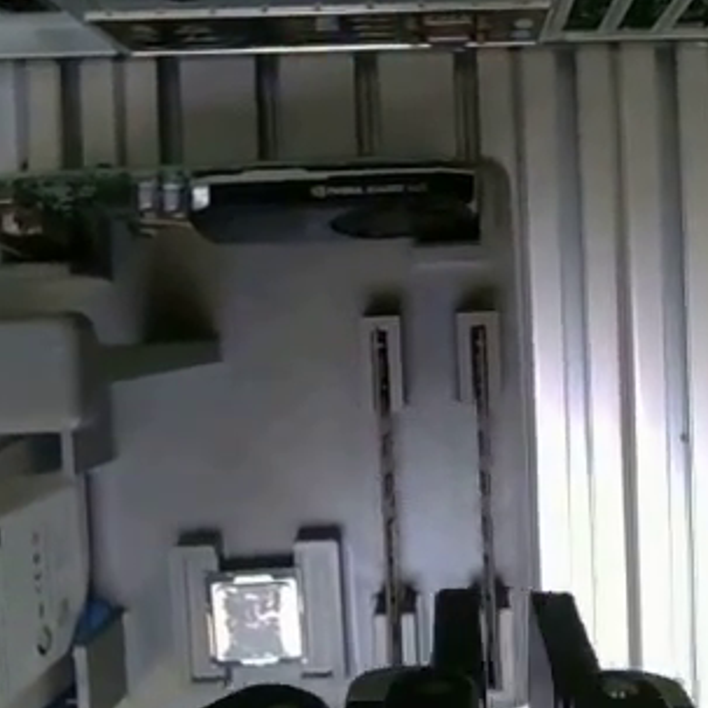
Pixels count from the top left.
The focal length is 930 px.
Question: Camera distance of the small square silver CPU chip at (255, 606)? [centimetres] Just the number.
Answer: 35.0

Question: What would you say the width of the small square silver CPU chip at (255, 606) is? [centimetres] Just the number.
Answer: 3.4

